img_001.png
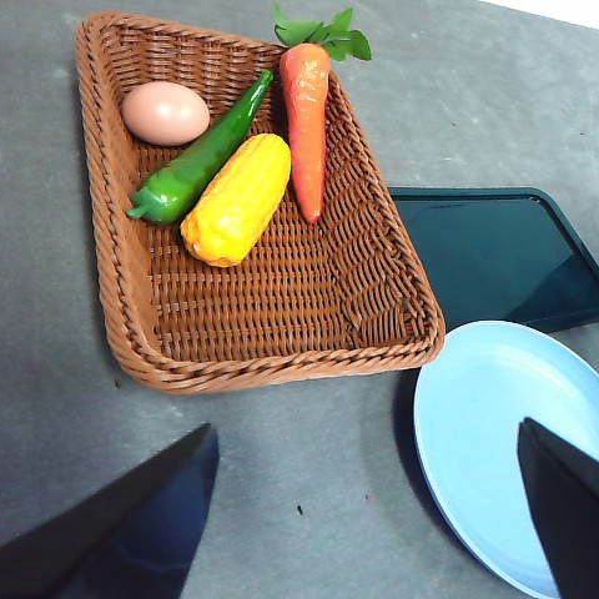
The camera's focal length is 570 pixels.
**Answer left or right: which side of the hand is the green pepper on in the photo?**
left

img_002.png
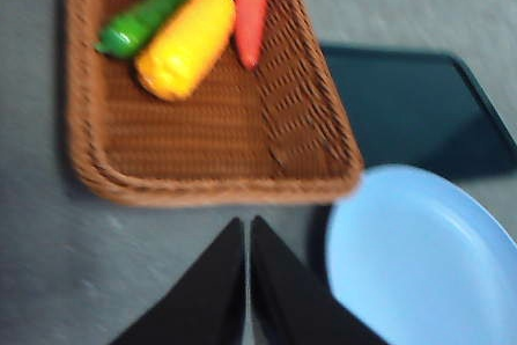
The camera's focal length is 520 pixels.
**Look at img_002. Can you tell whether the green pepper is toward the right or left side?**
left

